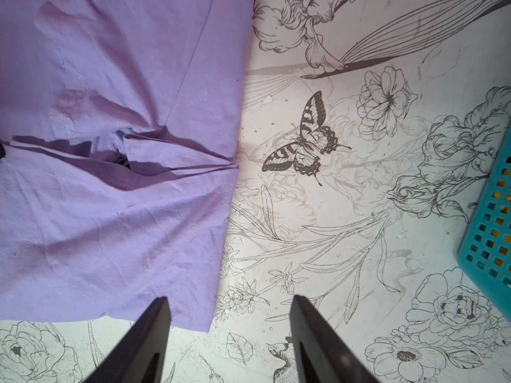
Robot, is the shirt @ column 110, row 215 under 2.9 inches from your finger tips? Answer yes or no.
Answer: No
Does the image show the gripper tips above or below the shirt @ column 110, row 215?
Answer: Below
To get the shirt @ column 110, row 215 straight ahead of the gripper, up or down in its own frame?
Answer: Down
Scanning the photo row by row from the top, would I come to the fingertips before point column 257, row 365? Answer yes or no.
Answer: Yes
